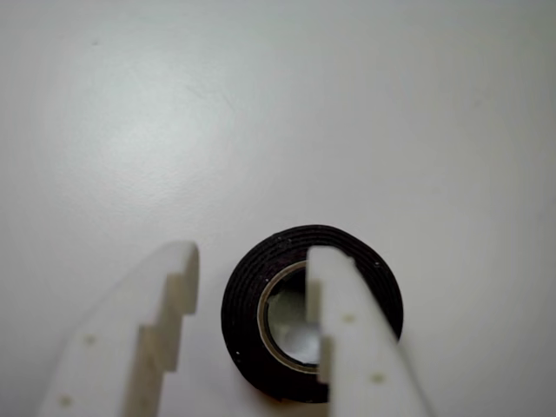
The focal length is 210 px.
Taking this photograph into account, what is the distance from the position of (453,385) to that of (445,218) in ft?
0.407

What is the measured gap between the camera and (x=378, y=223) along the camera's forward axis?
0.175m

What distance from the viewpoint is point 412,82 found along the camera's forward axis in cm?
19.6

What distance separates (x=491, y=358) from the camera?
15.6cm

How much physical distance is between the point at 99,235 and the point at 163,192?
5.9 cm

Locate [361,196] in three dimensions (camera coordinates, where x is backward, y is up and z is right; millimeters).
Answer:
(-178, 10, 75)

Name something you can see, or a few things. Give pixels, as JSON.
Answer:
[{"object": "roll", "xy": [244, 324]}]

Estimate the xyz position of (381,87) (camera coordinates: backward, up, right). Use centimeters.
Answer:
(-19.5, 11.1, 10.0)

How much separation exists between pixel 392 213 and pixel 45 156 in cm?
29.0

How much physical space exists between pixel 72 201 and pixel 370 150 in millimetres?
251

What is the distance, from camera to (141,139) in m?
0.182

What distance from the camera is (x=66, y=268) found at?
0.163 m

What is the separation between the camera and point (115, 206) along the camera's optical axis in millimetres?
173

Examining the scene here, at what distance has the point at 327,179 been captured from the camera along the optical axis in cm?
18.0

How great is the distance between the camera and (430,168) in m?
0.183
